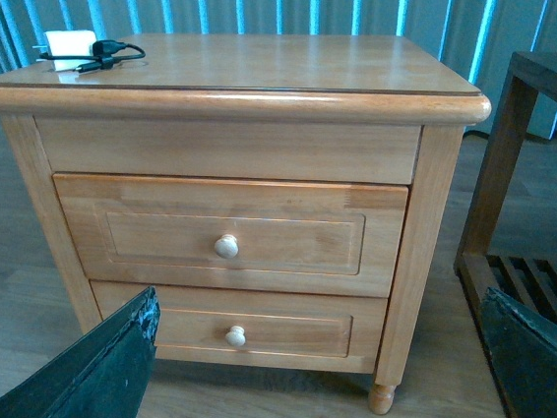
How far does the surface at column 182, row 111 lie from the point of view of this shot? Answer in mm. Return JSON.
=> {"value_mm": 354}
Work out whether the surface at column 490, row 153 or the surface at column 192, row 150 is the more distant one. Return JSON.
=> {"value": "surface at column 490, row 153"}
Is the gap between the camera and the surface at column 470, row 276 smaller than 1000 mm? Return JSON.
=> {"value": true}
